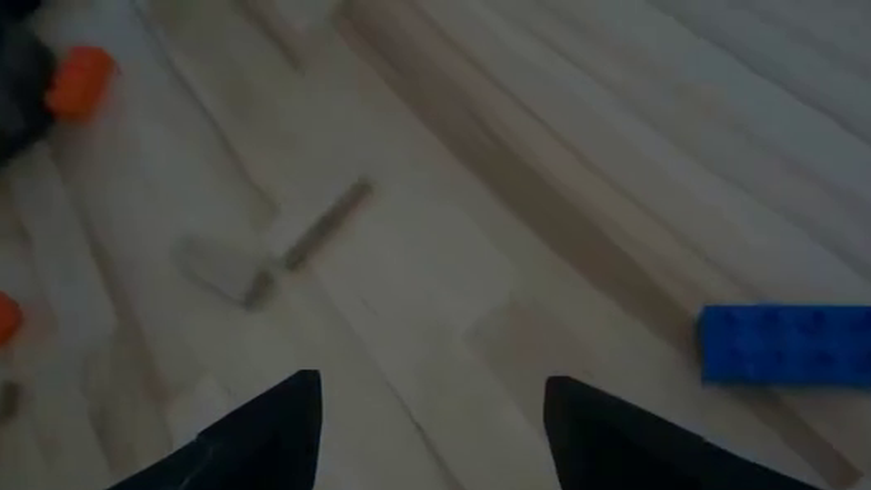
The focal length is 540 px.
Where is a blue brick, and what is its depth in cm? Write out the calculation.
Position in the image: (794, 343)
Endpoints: (795, 385), (797, 304)
Span in the image = √((797 - 795)² + (385 - 304)²) = 81 px
Real span ≈ 3.4 cm
Depth = focal length × real span / span in the image = 540 × 3.4 / 81 = 22.7 cm
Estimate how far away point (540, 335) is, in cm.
27.6
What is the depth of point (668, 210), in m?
0.273
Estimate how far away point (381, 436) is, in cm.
28.8
